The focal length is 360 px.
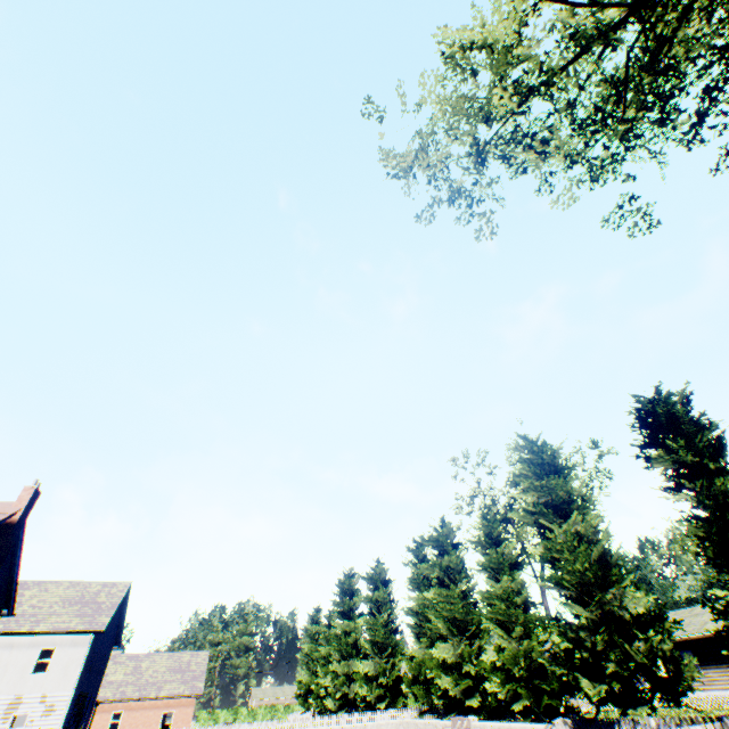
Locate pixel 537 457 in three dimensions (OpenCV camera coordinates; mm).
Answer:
(9920, 5336, 20953)

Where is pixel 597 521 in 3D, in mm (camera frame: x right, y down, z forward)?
(11843, 7963, 18531)

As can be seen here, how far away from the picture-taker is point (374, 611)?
32.4 m

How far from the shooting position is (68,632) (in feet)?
89.4

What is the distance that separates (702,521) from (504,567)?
1113 cm

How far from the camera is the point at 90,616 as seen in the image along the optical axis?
1150 inches

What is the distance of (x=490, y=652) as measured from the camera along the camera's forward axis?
20.0 metres

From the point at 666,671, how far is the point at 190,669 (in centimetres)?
5151

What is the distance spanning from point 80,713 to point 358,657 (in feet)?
76.3

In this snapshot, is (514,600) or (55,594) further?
(55,594)

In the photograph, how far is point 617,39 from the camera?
11633 mm

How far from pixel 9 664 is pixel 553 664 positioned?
35.5 metres

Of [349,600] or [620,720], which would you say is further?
[349,600]

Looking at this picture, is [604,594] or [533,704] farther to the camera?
[533,704]

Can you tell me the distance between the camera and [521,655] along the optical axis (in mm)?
19156

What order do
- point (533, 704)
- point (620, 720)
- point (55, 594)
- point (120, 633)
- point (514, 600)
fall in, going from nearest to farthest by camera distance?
point (620, 720)
point (533, 704)
point (514, 600)
point (55, 594)
point (120, 633)

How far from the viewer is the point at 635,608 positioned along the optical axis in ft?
50.6

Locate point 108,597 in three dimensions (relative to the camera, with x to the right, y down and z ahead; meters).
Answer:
(-22.37, 20.38, 31.89)

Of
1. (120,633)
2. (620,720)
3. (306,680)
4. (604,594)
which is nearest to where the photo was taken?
(620,720)

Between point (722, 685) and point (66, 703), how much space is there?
47.8 metres

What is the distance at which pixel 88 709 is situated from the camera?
30266 mm

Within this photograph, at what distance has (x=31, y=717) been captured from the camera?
961 inches

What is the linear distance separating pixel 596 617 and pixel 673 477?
23.9 feet
